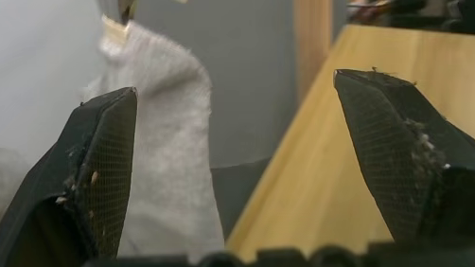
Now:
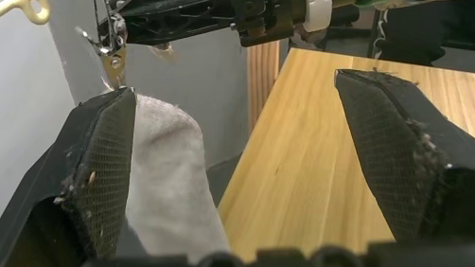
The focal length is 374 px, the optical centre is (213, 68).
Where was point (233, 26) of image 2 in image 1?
moved
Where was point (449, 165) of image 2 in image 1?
on the gripper
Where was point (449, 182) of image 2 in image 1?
on the gripper
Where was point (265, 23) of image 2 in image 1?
moved
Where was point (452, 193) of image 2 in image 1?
on the gripper
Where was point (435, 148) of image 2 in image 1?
on the gripper
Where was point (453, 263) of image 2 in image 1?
on the gripper
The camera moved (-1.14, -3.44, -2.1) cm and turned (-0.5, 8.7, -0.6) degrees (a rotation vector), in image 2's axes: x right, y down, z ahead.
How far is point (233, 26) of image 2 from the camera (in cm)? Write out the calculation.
Same point in image 1: it moved, so can't triangulate
Estimated depth ≈ 18.0 cm
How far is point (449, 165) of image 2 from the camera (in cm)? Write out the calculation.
Same point in image 1: it moves with the camera, so can't triangulate
Estimated depth ≈ 6.2 cm
